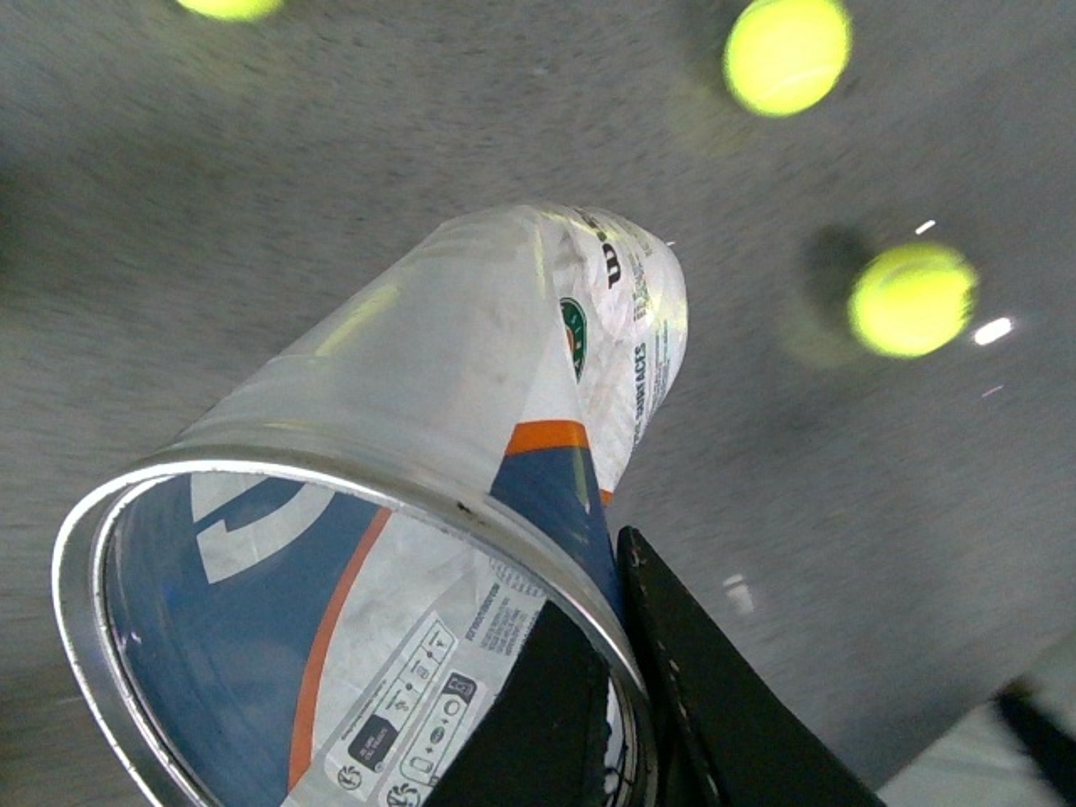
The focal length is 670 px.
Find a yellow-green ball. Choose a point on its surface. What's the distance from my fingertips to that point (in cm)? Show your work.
Where the fingertips would meet: at (596, 554), depth ≈ 10.2 cm
Yellow-green ball: at (791, 46), depth ≈ 35.3 cm
Forward = object depth - fingertip depth = 35.3 - 10.2 = 25.1 cm
Right of the fingertips ≈ 12.6 cm
Down from the fingertips ≈ -21.6 cm
Straight-line distance = √(forward² + right² + down²) = √(25.1² + 12.6² + (-21.6)²) = 35.4 cm
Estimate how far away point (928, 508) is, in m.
0.461
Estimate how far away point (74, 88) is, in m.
0.289
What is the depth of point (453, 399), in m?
0.080
